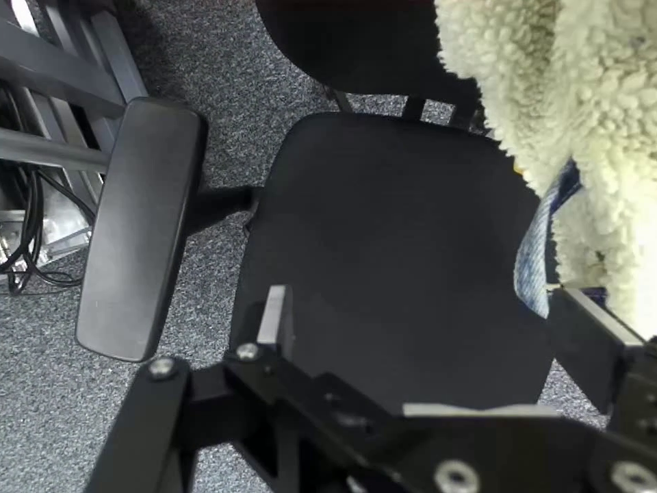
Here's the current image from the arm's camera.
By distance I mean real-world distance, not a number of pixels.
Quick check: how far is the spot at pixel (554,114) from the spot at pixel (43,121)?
roughly 0.929 m
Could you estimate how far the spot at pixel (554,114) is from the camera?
Its depth is about 0.172 m.
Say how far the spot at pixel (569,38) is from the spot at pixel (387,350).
I'd say 0.564 m.
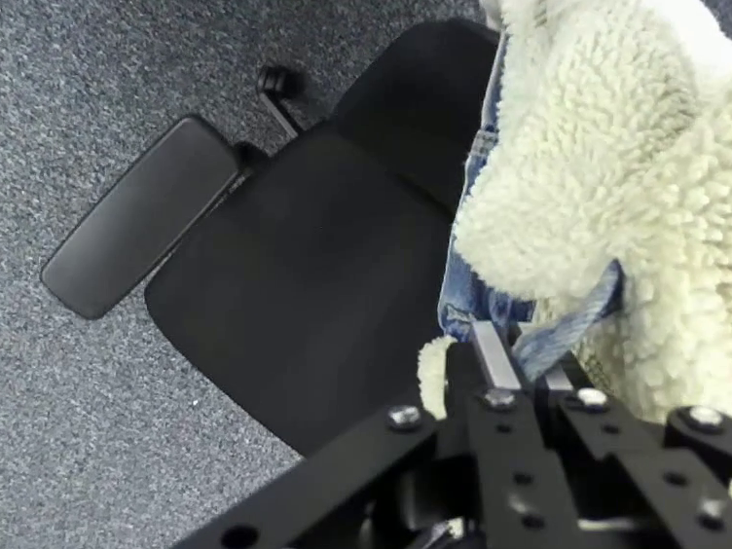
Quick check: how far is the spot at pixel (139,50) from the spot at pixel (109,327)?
roughly 0.599 m
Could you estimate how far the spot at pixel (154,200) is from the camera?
Its depth is about 0.655 m.
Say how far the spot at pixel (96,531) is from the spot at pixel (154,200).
I'd say 1.317 m.
